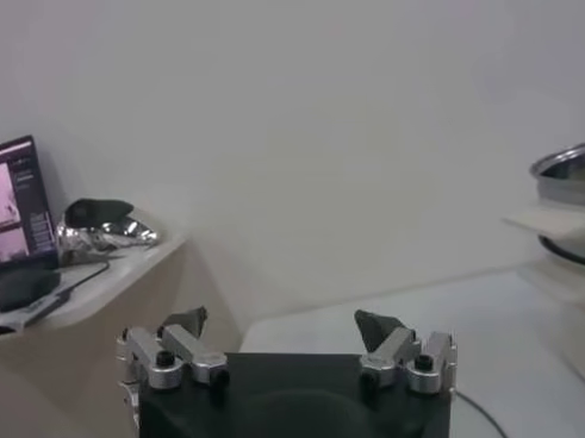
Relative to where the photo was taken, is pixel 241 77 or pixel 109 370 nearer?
pixel 241 77

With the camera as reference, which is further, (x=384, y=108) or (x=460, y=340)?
(x=384, y=108)

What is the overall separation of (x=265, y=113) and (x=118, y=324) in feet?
1.754

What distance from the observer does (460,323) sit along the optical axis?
0.587 metres

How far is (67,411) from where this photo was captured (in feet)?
2.852

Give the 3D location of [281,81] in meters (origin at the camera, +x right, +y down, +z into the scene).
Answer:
(-0.020, -0.238, 0.680)

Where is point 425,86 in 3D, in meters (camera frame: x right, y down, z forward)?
(0.221, -0.221, 0.665)

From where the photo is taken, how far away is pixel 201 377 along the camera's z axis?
0.159 m

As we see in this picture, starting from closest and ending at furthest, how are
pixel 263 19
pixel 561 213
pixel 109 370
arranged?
pixel 561 213 < pixel 263 19 < pixel 109 370

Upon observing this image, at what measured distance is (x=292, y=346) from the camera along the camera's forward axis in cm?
64.3

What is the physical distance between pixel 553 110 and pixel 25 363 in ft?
3.832

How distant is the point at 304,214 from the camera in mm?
727

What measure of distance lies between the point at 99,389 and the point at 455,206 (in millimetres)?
838

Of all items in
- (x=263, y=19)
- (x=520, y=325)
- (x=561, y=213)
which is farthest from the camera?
(x=263, y=19)

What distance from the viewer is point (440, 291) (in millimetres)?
697

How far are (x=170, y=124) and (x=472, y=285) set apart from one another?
1.988ft

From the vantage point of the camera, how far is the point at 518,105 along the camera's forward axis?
659mm

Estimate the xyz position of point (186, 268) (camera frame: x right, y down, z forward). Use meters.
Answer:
(-0.212, 0.098, 0.770)

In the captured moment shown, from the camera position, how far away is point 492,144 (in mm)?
676

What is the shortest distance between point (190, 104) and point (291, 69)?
191 millimetres

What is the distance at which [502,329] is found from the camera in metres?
0.546

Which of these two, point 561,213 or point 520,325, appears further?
point 520,325

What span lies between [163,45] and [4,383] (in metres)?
0.848
